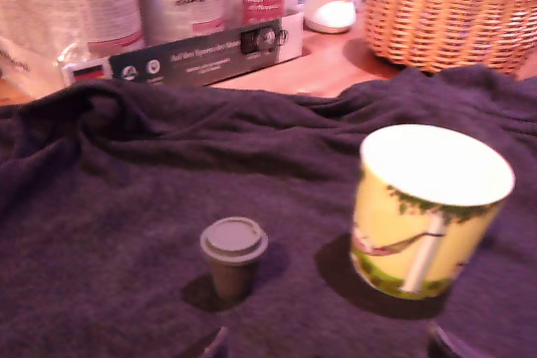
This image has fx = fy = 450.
**Question:** Does a 20cm opening suffice to grasp the yellow-green mug across its width? (Y/N)
**Answer:** Y

**Question:** How far should the jaws open to grab the small grey rimmed capsule? No need to be exact.
**Answer:** about 3cm

**Question:** Say the depth of the small grey rimmed capsule. No need to be exact.
**Answer:** about 24cm

**Question:** What distance is the yellow-green mug from the camera at? No need to be exact.
**Answer:** about 23cm

**Question:** what is distance of the cloth near [109, 174] to the camera
No need to be exact.
**Answer:** about 34cm

**Question:** The yellow-green mug — how long is it? No need to be exact.
**Answer:** about 11cm

